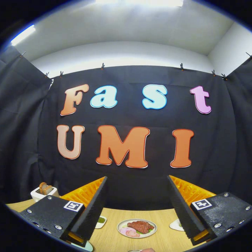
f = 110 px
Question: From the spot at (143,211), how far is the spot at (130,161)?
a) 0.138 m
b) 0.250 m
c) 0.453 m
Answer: c

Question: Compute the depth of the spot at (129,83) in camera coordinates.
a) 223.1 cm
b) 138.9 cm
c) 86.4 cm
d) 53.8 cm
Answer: c

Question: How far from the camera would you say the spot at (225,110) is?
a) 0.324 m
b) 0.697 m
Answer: b

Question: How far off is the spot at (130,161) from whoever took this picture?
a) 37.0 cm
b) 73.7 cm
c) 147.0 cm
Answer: b

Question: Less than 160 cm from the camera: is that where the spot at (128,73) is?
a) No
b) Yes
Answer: b

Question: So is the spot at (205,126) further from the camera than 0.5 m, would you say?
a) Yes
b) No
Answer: a

